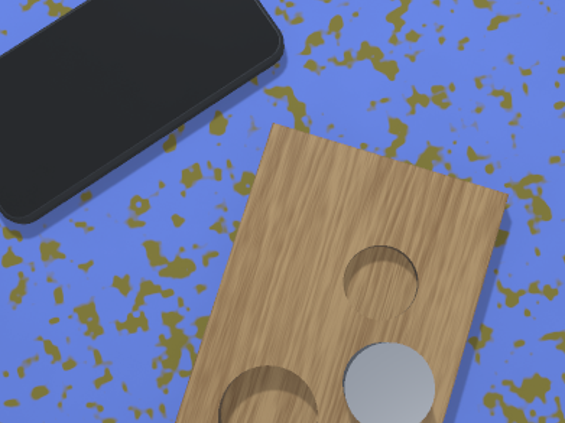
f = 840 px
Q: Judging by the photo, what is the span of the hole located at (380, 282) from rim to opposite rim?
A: 3 centimeters
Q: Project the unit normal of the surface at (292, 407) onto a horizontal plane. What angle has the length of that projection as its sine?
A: 0°
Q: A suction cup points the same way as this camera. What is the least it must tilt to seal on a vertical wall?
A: 81°
